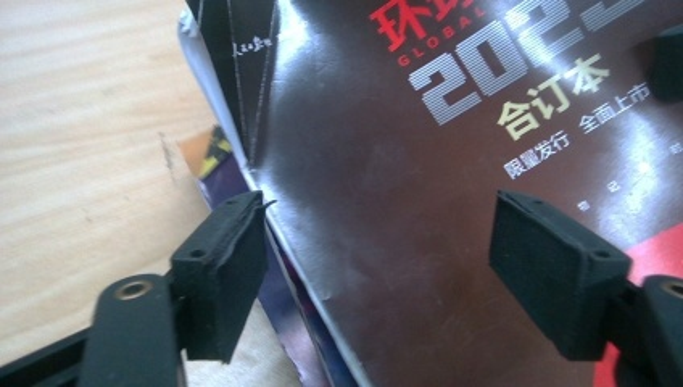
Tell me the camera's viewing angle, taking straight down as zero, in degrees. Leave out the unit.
36
